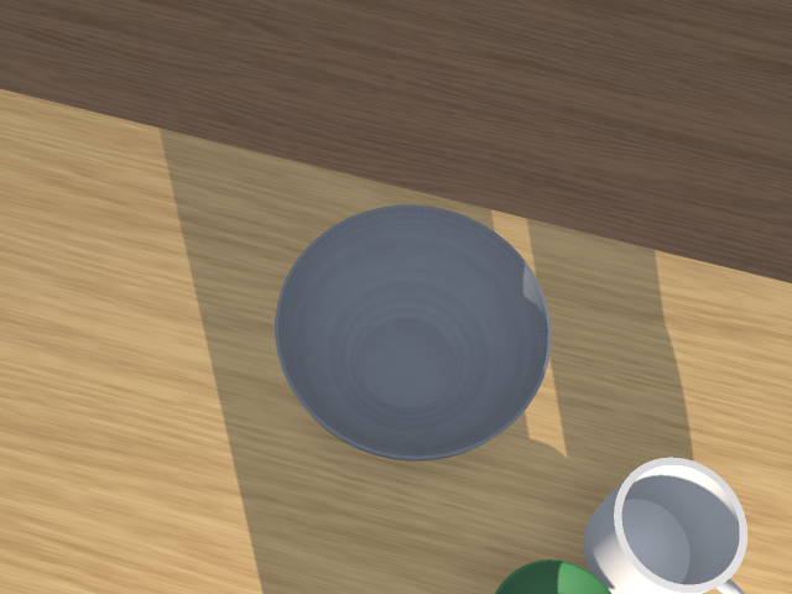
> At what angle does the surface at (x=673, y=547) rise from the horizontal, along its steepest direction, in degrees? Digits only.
0
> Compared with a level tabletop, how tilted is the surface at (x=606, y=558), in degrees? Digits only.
89
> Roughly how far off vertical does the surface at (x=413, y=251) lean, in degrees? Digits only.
39
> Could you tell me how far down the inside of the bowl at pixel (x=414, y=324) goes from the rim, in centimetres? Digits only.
7
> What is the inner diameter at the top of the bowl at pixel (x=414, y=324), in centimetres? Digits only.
19
